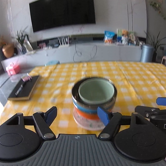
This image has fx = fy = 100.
(1) Tell me how far into the scene the surface at <107, 47> sits, measured from the camera. [metres]
Solution: Approx. 1.6 meters
(2) Work out how far the surface at <64, 30> is from the camera's viewpoint. [metres]
Solution: Approx. 1.6 meters
(3) I want to know how far the surface at <46, 22> is from the camera. [metres]
Solution: Approx. 1.4 meters
(4) Find the distance between the surface at <107, 116> and the camera. [metres]
Solution: Approx. 0.1 meters
(5) What distance separates the surface at <57, 19> from the camera, in metres?
Solution: Approx. 1.4 meters
